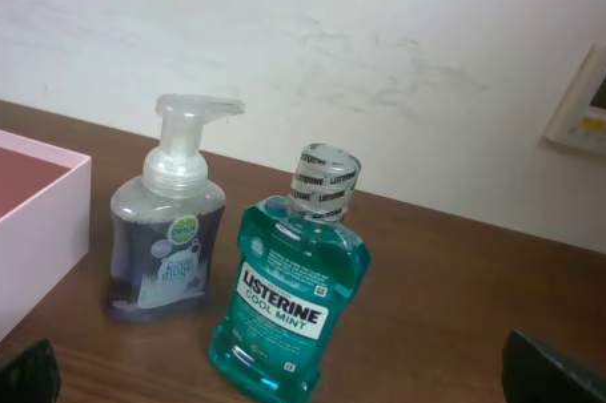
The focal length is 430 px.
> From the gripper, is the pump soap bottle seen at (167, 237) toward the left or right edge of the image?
left
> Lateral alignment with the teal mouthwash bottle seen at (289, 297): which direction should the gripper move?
right
